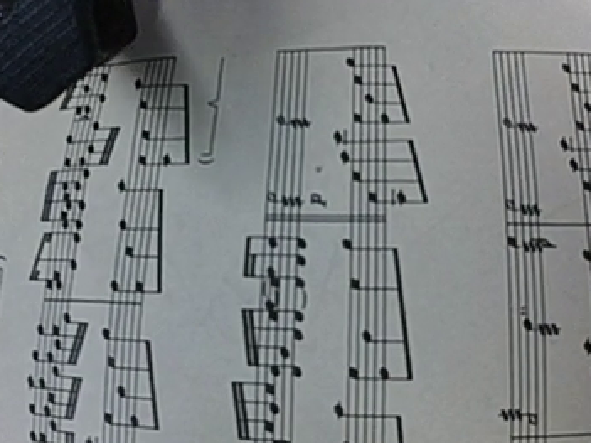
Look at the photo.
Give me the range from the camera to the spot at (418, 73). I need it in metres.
Close to 0.116 m.

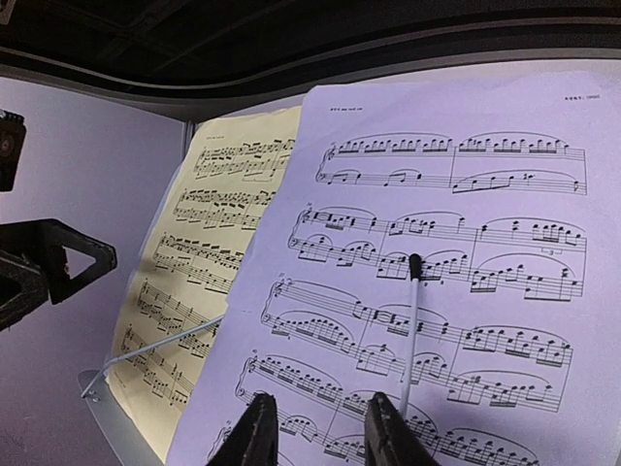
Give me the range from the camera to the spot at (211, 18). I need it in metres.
Close to 2.264 m.

